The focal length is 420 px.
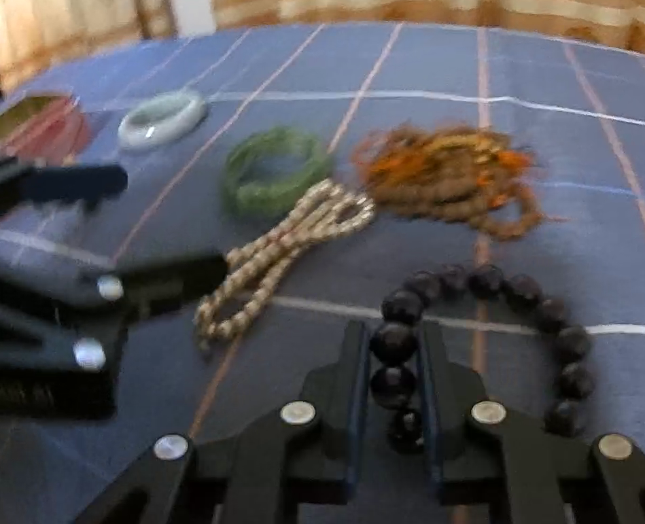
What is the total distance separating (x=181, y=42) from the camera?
0.479m

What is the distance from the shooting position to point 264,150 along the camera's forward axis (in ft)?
0.790

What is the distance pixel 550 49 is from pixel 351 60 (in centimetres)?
19.9

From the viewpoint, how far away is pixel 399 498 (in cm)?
10.7

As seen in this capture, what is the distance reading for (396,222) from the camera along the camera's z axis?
7.39 inches

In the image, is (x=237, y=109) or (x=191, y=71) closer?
(x=237, y=109)

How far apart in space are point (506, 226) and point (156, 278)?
0.140 metres

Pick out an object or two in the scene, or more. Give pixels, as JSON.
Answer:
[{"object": "dark bead bracelet", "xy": [490, 281]}]

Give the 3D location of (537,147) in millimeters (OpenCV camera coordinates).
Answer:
(127, -68, 216)

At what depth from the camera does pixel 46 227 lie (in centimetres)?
23.6

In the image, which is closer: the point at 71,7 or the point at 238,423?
the point at 238,423

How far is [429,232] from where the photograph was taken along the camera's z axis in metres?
0.180

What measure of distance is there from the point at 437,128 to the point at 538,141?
0.210 ft

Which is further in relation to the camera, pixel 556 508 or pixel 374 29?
pixel 374 29

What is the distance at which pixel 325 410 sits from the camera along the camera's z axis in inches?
3.16

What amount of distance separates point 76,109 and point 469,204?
323mm

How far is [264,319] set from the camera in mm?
162

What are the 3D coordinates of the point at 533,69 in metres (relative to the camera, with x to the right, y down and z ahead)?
(0.176, -0.164, 0.294)
